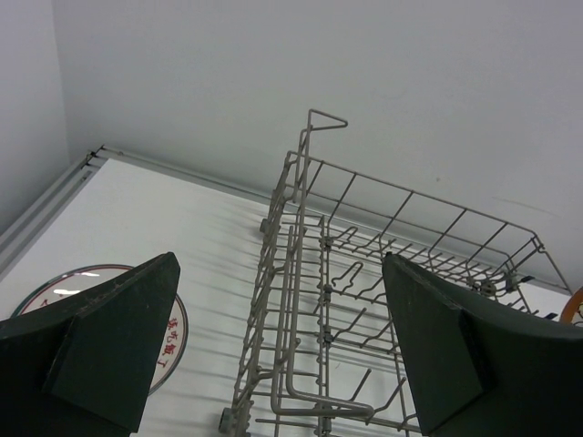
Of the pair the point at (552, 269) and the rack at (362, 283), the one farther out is the point at (552, 269).
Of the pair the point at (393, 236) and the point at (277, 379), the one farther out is the point at (393, 236).
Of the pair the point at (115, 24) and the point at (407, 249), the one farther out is the point at (407, 249).
